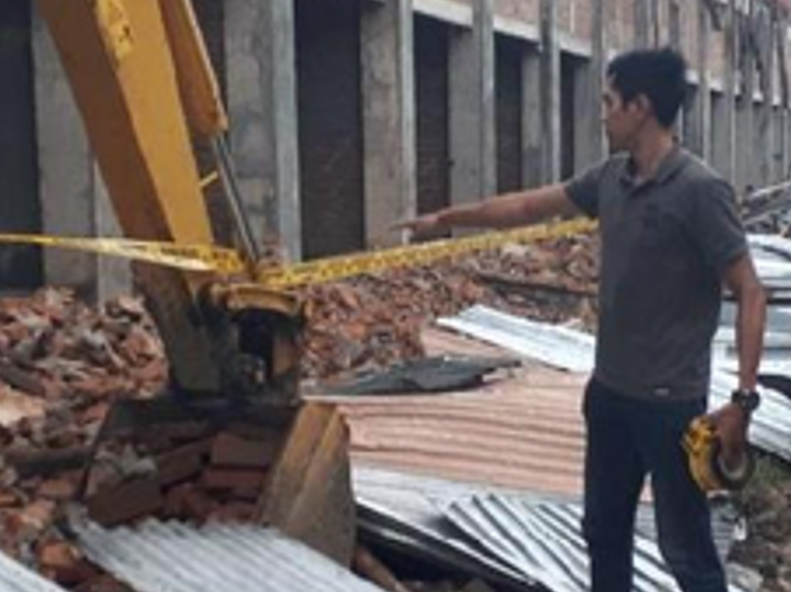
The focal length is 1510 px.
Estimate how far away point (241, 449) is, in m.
4.78
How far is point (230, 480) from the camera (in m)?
4.77
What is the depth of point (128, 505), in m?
4.70
